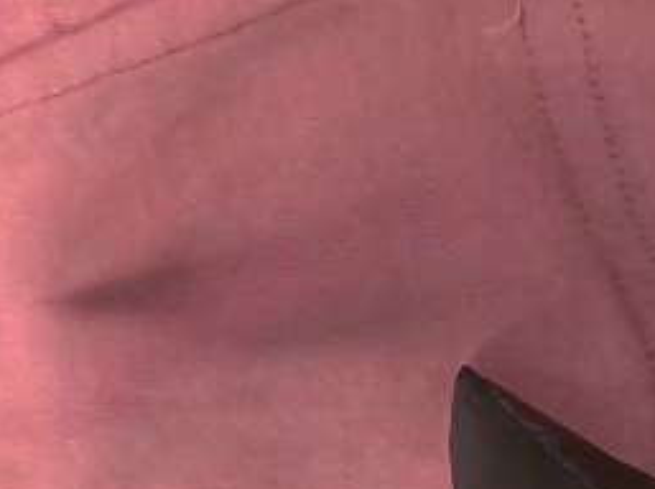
Prompt: What's the range from the camera to pixel (x=345, y=174) in metres?
Response: 0.146

Prompt: Checking: how far is pixel (x=350, y=362) from pixel (x=416, y=278) in metres?
Response: 0.019

Prompt: From pixel (x=345, y=174), how far is pixel (x=202, y=388) in metres?
Response: 0.046

Prompt: distance camera pixel (x=202, y=388)
[metres]
Response: 0.167

Prompt: Along the viewing direction, how far away is pixel (x=159, y=184) in metres?
Response: 0.153

